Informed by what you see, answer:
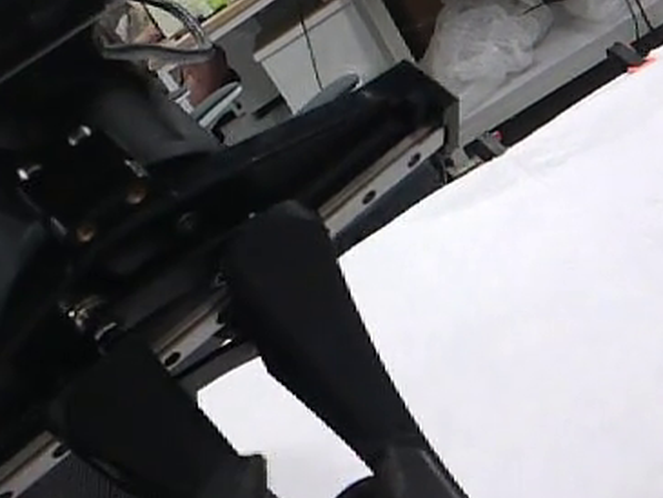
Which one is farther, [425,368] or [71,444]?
[425,368]

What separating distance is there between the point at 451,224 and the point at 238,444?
0.755 ft

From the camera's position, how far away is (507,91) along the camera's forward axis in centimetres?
240.4

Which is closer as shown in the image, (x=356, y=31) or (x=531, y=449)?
(x=531, y=449)

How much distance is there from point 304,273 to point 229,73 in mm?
3344

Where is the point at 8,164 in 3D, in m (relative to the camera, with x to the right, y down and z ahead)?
(-0.064, -0.017, 0.175)

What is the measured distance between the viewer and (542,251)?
56.2cm

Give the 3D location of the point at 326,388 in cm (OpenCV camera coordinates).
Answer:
(-0.1, 2.3, 14.4)

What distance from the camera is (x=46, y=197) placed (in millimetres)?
168

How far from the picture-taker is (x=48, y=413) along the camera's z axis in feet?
0.501

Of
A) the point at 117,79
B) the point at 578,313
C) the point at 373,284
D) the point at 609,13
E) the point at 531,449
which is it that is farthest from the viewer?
the point at 609,13

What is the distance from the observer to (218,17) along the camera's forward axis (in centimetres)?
283.0

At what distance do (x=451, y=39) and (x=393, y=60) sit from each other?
0.763 ft

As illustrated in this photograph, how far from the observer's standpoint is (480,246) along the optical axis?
614 mm

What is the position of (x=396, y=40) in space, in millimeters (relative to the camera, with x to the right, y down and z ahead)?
(176, -561, 2422)

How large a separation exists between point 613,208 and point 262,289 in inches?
17.53

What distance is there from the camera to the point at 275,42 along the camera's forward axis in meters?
2.907

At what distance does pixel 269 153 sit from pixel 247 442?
433 millimetres

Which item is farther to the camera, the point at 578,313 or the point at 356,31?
the point at 356,31

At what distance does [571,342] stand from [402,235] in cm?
24.7

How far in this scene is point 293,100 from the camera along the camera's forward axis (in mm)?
3005

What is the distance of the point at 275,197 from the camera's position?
163 mm

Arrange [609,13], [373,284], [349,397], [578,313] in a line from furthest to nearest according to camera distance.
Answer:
[609,13] > [373,284] > [578,313] > [349,397]
